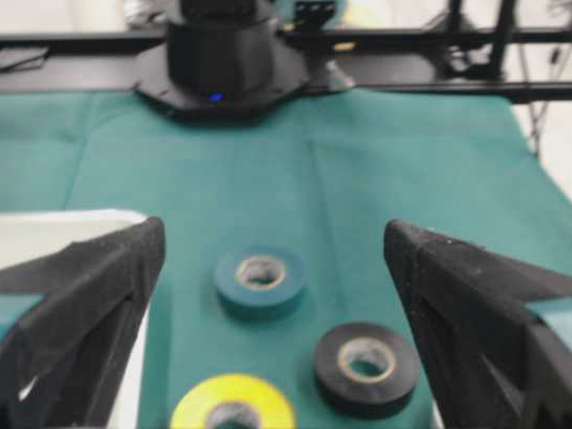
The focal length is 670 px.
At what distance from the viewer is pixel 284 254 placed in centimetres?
53.7

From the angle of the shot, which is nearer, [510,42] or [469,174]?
[469,174]

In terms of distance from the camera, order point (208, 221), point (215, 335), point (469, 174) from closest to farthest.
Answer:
point (215, 335) < point (208, 221) < point (469, 174)

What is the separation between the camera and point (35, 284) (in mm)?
111

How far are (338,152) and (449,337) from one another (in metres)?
0.57

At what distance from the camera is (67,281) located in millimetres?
113

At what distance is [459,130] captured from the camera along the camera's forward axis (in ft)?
2.47

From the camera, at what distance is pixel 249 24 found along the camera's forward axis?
711mm

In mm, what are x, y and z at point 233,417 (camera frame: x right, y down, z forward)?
(-34, 131, 433)

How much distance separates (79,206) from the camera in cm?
61.3

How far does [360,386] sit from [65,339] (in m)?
0.35

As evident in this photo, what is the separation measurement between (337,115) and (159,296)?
0.34 m

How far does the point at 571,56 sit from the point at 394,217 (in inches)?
18.66

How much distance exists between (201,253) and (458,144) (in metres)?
0.32

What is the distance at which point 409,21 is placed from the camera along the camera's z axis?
2.86 meters

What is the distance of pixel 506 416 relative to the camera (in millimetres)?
122

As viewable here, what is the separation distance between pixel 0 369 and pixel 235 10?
0.67m

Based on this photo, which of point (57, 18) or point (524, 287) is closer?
point (524, 287)

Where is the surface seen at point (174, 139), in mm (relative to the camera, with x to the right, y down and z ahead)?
(-120, -81, 717)

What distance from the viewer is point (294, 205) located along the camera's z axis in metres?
0.63

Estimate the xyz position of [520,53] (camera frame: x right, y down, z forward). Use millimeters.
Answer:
(297, -204, 857)

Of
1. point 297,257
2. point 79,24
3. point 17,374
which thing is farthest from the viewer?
point 79,24

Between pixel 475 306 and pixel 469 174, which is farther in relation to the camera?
pixel 469 174
